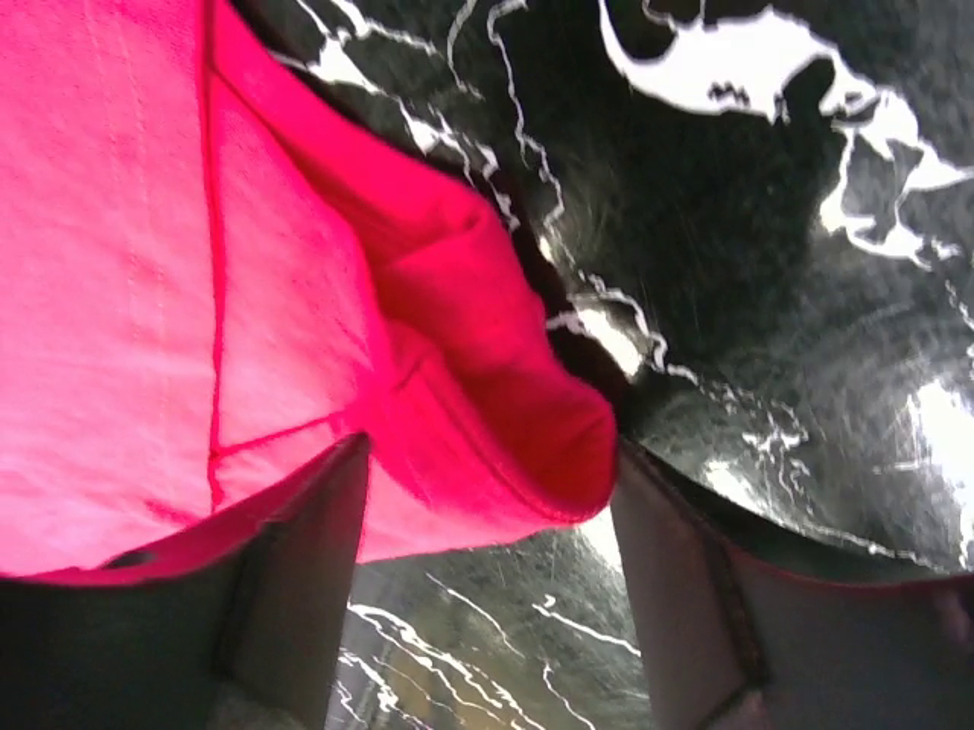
Along the approach direction, how far is the cloth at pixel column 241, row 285 past the fingertips (cm)?
The cloth: 2.5 centimetres.
Tell me whether the cloth is left or right of the end effector.
I'm going with left.
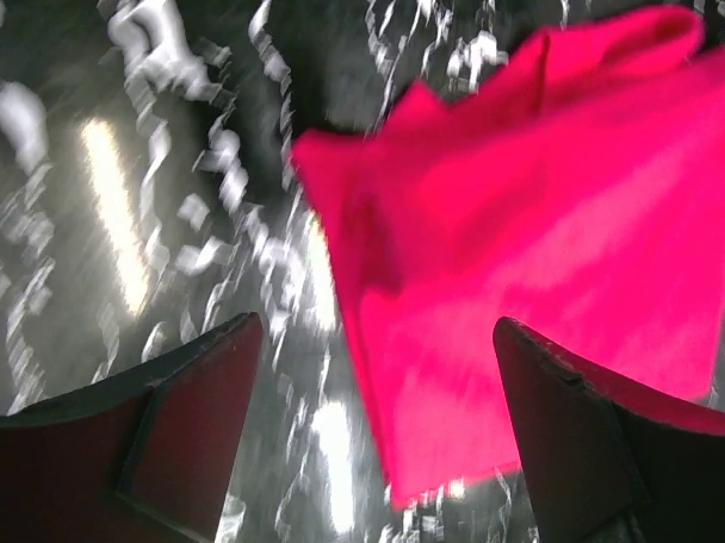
Along the approach direction, how far is the cloth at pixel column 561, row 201 past the fingertips (cm)?
The cloth: 7.8 centimetres.
Tell me whether the cloth is left or right of the end effector.
I'm going with right.
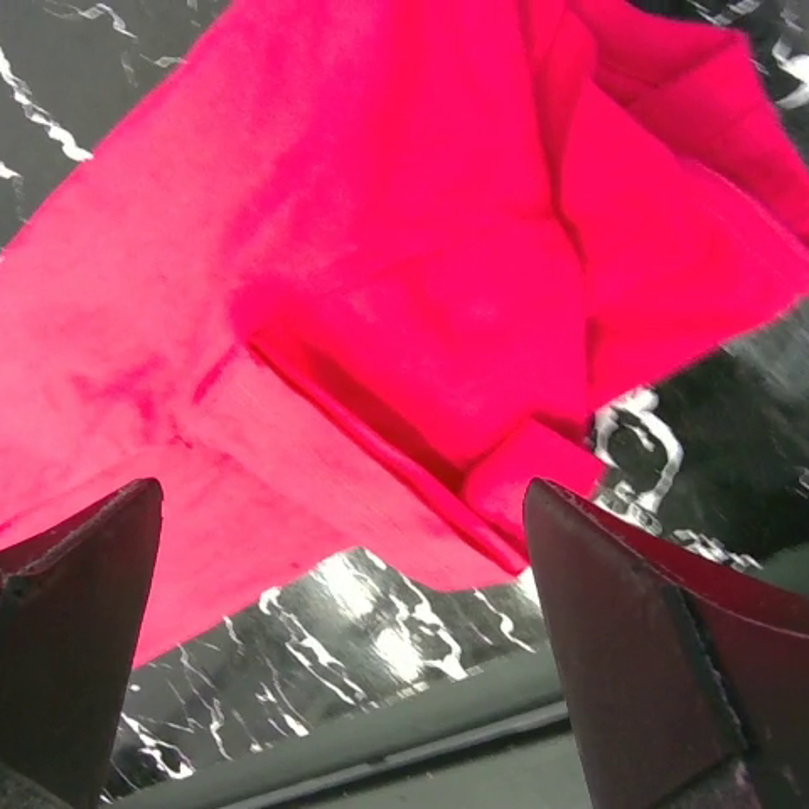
Along the approach direction, how far is the cloth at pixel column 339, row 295 past the fingertips (cm)?
The cloth: 11.2 centimetres.
